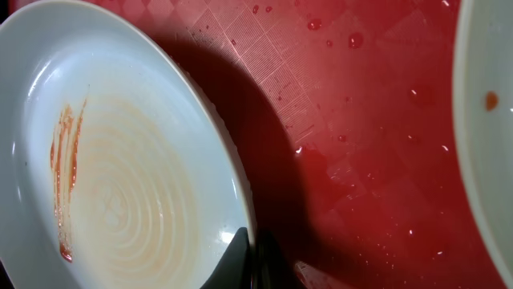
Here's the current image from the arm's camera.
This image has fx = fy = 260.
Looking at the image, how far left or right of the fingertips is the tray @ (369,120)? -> right 0.035 m
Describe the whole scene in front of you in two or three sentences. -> On the left is a white dish with reddish-orange streaks and faint stained rings on it, and part of another pale dish with a small orange-brown spot is at the right edge. Between them is a glossy red surface with a checked pattern and scattered droplets. The dark tips of your gripper are at the bottom, by the rim of the left dish.
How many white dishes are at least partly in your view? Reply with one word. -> Two
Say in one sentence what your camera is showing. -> A white dish with reddish-orange smears sits on a shiny red checked surface, with the edge of another pale dish on the right and a dark gripper tip at the bottom.
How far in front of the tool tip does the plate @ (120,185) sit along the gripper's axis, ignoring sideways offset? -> 0.035 m
